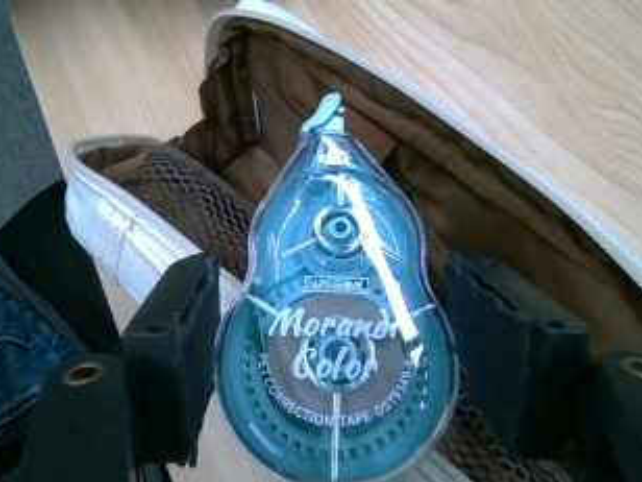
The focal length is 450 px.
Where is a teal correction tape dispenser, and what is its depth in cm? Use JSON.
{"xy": [334, 368], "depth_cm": 8.1}
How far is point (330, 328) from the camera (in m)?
0.083
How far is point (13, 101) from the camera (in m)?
1.093
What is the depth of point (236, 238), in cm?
16.9
